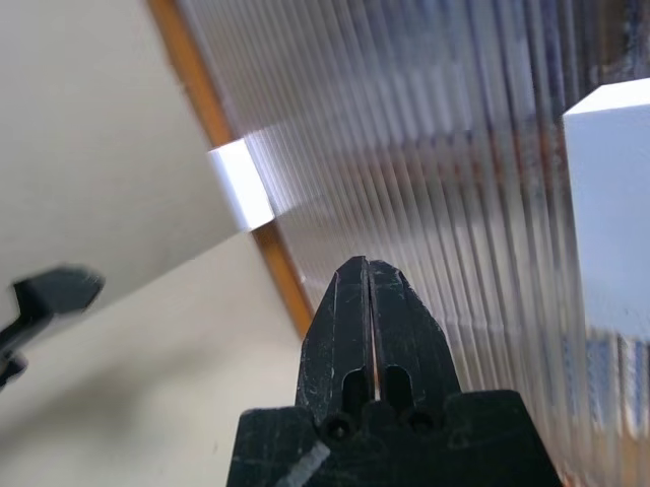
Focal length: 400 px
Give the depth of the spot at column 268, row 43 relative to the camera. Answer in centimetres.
18.6 centimetres

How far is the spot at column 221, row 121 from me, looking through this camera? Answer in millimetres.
248 millimetres

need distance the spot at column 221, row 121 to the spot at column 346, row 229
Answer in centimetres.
10.7 centimetres

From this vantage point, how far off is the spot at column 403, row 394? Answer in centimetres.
6.9 centimetres

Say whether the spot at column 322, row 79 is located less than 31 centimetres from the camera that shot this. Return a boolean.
True

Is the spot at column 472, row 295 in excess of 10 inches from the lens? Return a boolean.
False

